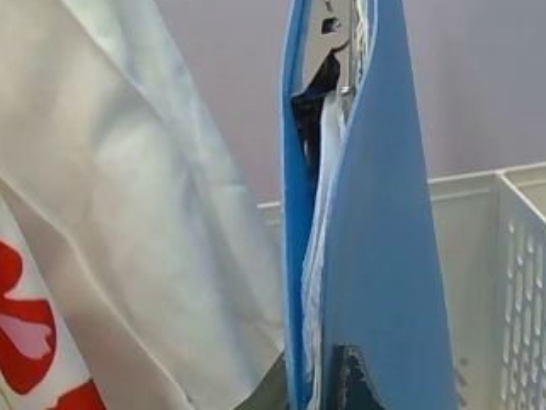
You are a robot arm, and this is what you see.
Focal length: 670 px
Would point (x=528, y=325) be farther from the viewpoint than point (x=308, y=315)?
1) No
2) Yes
2
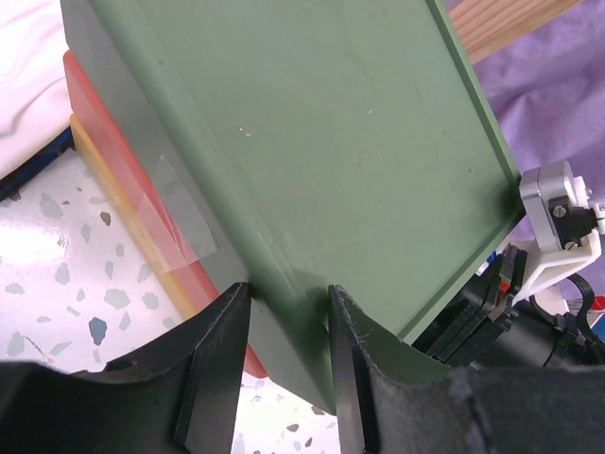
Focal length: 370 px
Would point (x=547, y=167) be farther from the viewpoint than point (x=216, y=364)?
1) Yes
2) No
1
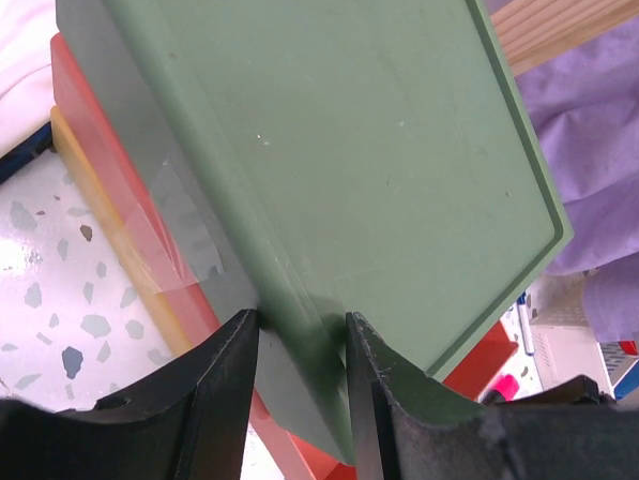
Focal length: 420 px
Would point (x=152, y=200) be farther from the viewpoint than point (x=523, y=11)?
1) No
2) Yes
1
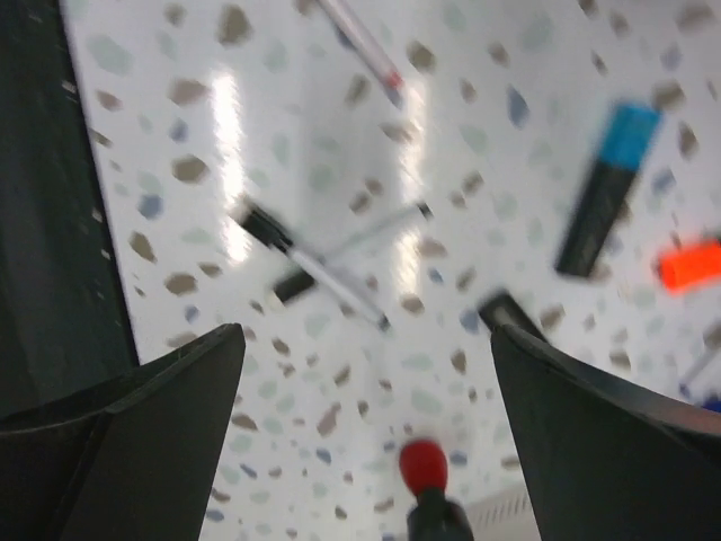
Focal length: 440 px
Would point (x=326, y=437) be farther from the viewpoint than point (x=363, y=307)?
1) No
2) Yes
2
